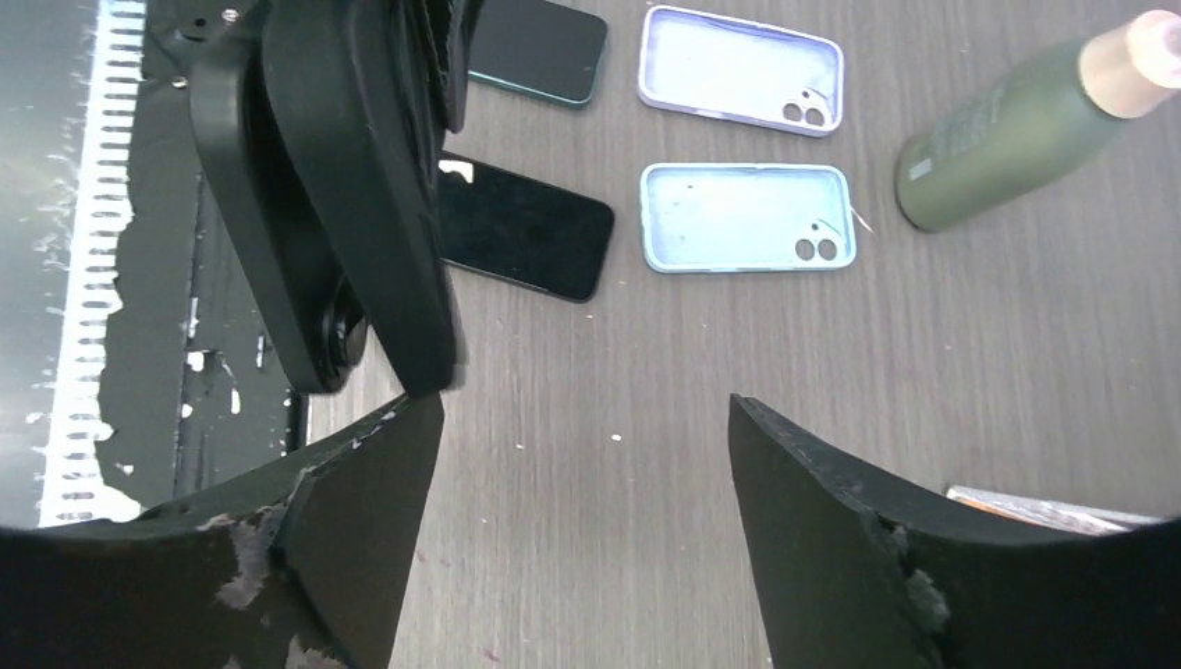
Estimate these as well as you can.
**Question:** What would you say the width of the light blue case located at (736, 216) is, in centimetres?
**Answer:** About 7.9 centimetres

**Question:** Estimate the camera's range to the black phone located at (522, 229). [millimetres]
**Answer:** About 394 millimetres

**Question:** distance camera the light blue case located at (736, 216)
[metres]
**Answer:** About 0.422 metres

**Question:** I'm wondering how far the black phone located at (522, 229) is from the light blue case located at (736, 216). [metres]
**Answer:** About 0.149 metres

